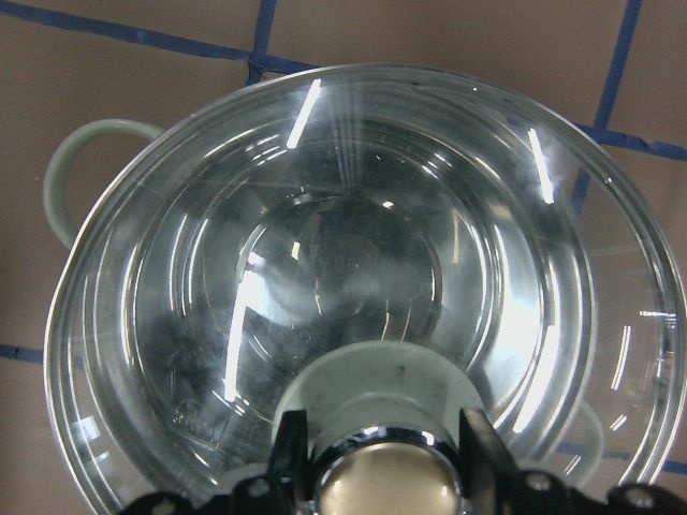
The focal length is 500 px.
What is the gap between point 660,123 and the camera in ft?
1.141

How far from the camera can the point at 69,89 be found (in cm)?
33.3

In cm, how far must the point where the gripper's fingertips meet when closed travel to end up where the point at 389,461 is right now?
2.9

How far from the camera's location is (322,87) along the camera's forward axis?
0.196 metres

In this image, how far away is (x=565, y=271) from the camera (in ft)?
0.757

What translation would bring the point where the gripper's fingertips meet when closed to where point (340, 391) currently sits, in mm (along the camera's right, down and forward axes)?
(-13, -16, -5)

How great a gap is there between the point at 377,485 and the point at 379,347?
0.147ft

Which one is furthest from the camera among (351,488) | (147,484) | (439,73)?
(147,484)

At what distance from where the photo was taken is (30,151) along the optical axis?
1.112 feet

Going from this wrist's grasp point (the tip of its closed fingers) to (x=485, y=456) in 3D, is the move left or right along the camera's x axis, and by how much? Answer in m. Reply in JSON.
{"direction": "right", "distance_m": 0.024}

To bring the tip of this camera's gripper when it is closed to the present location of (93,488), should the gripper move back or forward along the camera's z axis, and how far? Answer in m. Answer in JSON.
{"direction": "forward", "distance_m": 0.030}

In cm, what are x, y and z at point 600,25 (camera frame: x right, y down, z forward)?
(17.2, -15.7, 33.6)

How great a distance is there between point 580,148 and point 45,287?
350 mm

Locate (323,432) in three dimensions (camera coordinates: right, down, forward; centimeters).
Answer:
(-0.6, 5.0, 14.3)

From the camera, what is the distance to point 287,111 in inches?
7.93

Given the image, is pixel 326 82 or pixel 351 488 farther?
pixel 326 82

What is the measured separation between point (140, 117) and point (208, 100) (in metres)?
0.048

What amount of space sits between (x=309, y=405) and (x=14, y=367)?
314 mm

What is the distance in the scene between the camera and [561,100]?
344 mm

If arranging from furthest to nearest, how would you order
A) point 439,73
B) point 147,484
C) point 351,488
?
point 147,484 → point 439,73 → point 351,488

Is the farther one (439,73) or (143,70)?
(143,70)

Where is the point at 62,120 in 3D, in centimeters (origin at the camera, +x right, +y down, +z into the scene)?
(-19.1, -9.3, 33.6)

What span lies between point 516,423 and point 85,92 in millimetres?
334

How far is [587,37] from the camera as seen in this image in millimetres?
337

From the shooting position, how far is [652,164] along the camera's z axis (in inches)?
13.87

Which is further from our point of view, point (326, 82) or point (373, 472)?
point (326, 82)

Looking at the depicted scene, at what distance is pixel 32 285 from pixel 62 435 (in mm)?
209
